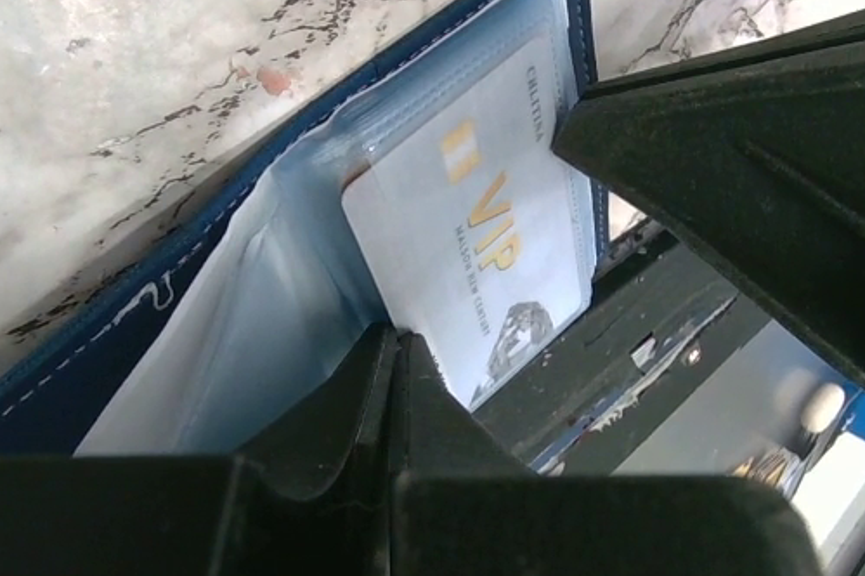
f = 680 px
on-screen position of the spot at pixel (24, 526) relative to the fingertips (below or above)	below
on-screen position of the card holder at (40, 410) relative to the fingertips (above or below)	below
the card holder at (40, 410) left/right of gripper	left
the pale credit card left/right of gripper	right
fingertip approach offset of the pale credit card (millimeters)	19
